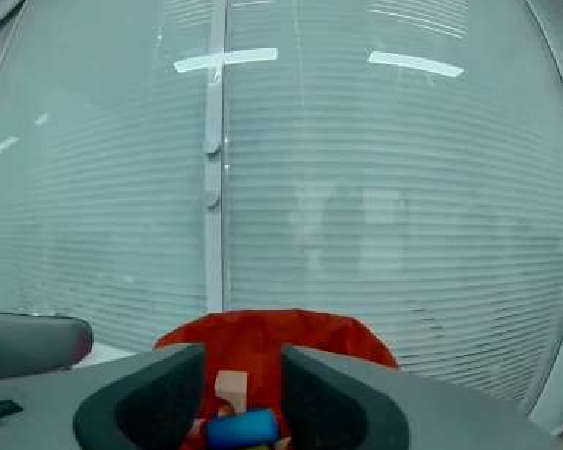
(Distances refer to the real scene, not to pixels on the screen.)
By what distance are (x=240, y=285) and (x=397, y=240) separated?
30.2 centimetres

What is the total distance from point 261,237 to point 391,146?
0.293 metres

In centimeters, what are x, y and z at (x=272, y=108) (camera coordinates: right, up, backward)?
(-1.2, 21.6, -38.6)

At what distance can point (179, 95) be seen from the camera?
0.388 metres

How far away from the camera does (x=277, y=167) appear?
0.389 metres

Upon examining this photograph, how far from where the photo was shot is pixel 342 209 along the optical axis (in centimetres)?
39.2

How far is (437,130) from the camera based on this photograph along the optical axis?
386 mm

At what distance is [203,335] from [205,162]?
0.972ft

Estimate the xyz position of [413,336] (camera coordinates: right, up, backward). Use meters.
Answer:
(0.277, -0.224, -0.400)

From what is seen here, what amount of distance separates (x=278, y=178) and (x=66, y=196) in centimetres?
52.3

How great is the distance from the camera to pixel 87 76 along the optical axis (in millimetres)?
381

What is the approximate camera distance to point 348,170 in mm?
389

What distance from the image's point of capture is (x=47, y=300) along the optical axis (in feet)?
1.317

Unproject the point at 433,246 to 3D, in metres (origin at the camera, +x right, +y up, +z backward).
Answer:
(0.295, -0.038, -0.394)

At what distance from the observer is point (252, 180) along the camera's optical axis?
390 millimetres

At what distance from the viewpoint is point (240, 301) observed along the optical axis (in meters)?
0.398

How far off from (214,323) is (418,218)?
1.295 feet

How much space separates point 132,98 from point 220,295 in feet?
1.545
